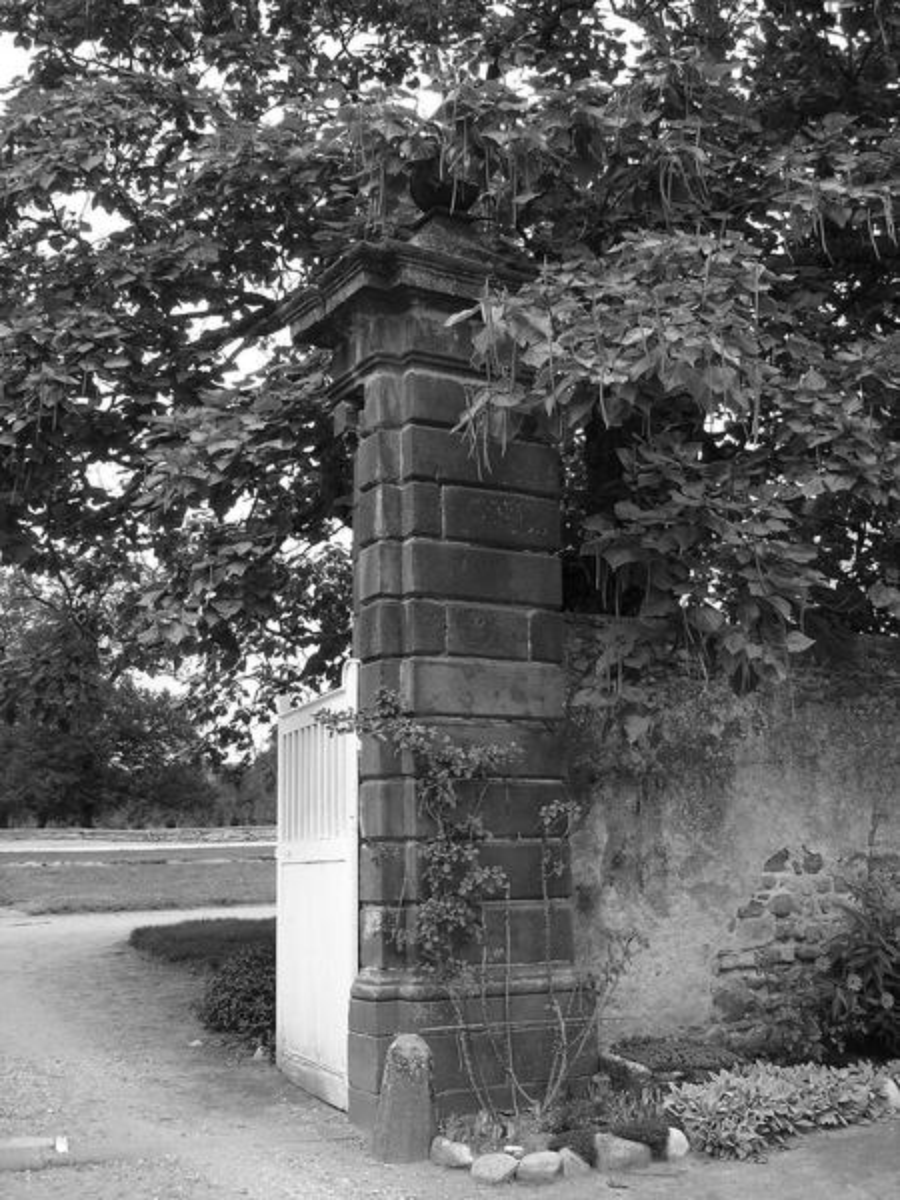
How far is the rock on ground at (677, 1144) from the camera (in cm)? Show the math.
Edges: (673, 1126), (673, 1160)
Real size ≈ 16.2 cm
Size in pixels = 1160 - 1126 = 34 px
Focal length ≈ 1280 px
Distance from the camera = focal length × real size / size in pixels = 1280 × 16.2 / 34 = 609.9 cm
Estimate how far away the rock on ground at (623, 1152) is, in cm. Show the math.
Edges: (595, 1152), (650, 1152)
Real size ≈ 25.5 cm
Size in pixels = 650 - 595 = 55 px
Distance from the camera = focal length × real size / size in pixels = 1280 × 25.5 / 55 = 593.5 cm
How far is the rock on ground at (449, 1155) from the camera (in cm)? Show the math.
Edges: (430, 1148), (473, 1161)
Real size ≈ 21.2 cm
Size in pixels = √((473 - 430)² + (1161 - 1148)²) = 45 px
Distance from the camera = focal length × real size / size in pixels = 1280 × 21.2 / 45 = 603.0 cm
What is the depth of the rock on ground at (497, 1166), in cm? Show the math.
Edges: (470, 1168), (516, 1168)
Real size ≈ 21.3 cm
Size in pixels = 516 - 470 = 46 px
Distance from the camera = focal length × real size / size in pixels = 1280 × 21.3 / 46 = 592.7 cm
